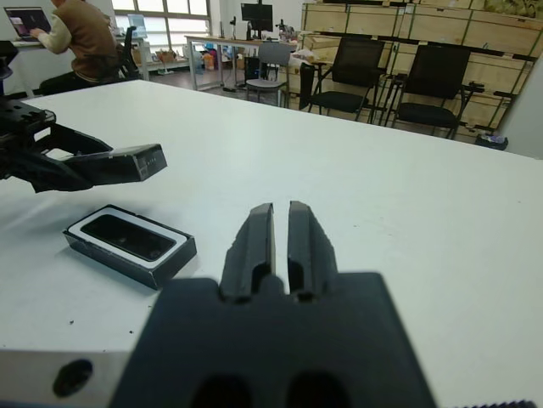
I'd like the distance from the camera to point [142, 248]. 8.2 in from the camera.
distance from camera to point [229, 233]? Point [229, 233] sits about 10.4 in away.
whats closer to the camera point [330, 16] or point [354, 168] It looks like point [354, 168] is nearer.
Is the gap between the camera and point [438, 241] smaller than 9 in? nope
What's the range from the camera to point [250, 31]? 132.6 in, roughly.
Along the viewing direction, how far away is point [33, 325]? It's roughly 6.6 in from the lens.
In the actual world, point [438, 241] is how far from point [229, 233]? Approximately 9.1 in.
